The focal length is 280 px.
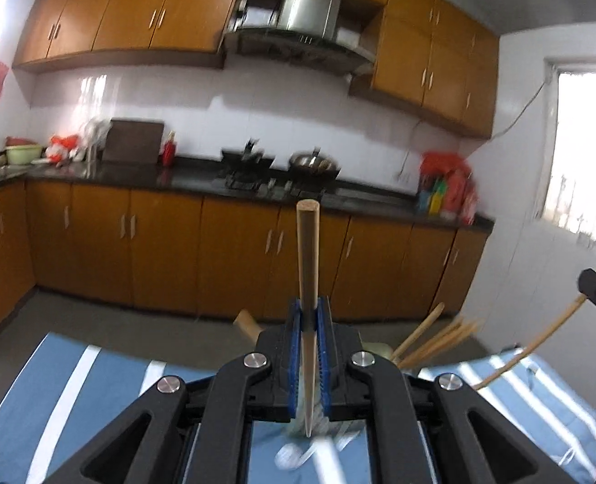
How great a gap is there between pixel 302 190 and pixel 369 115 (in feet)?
2.836

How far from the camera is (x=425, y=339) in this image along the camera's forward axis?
1.699 metres

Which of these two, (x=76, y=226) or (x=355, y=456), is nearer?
(x=355, y=456)

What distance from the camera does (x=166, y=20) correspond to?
3.480ft

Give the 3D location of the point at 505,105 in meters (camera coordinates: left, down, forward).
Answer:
(-1.597, -1.053, 1.539)

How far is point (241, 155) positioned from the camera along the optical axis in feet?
4.630

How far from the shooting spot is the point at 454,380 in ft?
0.206

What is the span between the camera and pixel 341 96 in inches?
70.03

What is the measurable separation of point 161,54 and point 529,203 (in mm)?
2518

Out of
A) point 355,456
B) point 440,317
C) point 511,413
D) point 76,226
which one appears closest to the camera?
point 355,456

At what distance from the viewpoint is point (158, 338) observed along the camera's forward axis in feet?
4.199

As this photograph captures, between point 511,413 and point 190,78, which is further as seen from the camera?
point 190,78

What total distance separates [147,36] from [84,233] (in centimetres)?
113.4

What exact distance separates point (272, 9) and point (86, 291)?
218.4 centimetres

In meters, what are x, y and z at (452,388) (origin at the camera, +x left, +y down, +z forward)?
(-0.041, 0.040, 0.060)

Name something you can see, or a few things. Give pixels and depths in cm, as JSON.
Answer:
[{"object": "wooden chopstick", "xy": [308, 252], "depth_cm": 9.6}]

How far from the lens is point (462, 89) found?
1541mm

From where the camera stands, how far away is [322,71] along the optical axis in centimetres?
169.0
